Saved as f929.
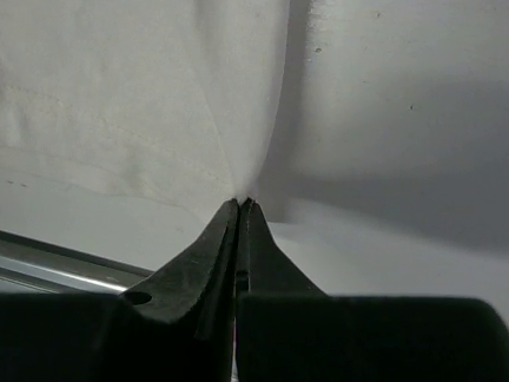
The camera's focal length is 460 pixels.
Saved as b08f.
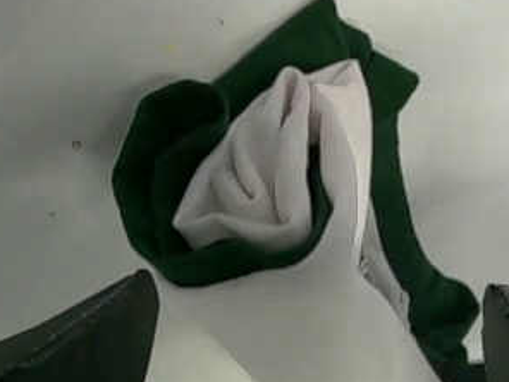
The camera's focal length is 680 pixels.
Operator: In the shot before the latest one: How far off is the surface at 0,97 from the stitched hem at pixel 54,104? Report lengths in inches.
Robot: 1.0 inches
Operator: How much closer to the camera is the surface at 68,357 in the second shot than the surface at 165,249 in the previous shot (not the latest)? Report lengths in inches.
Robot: 3.7 inches
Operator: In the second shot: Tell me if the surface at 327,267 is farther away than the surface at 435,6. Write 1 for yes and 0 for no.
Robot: 0
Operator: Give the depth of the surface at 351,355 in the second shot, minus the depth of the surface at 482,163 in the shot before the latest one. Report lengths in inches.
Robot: 2.6 inches
